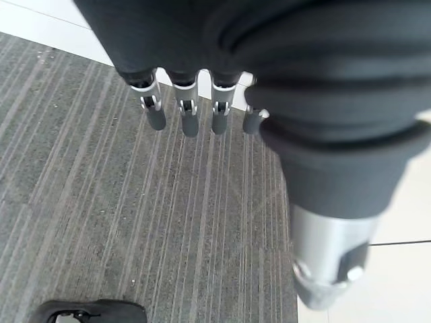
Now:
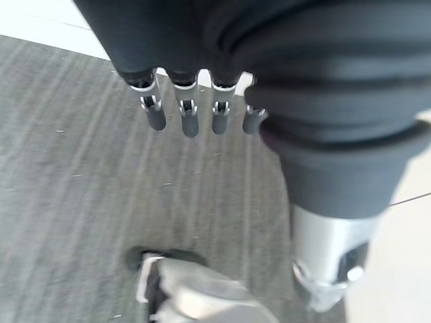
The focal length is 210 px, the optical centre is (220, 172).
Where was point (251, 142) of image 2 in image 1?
[212, 156]
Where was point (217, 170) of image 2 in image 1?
[169, 192]
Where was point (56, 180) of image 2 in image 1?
out of view
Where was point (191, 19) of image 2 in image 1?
on the gripper
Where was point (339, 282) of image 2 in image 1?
on the gripper
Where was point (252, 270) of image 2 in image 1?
[202, 316]
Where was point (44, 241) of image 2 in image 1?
out of view
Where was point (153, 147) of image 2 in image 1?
[85, 161]
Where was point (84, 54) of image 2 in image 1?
[1, 33]
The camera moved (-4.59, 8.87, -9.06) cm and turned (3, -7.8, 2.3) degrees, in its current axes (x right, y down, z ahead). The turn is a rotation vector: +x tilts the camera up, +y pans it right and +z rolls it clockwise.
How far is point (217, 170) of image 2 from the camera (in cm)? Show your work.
Same point in image 1: (169, 192)
Lens distortion: small
With the camera's turn undone = (169, 192) rotated by (-3, 7.8, -2.3) degrees = (199, 204)
Disparity in y = 204 - 170 = 34 px
Pixels from centre = 204 - 172 = 32 px
Depth = (focal length * move down - pixels from centre * move ahead) / disparity = (210 * 8.87 - 32 * (-9.06)) / 34 = (1862.7 - (-289.92)) / 34 = 2152.62 / 34 = 63.3 cm
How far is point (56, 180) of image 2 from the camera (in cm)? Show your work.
Same point in image 1: out of view, so can't triangulate
Depth ~ 53.4 cm
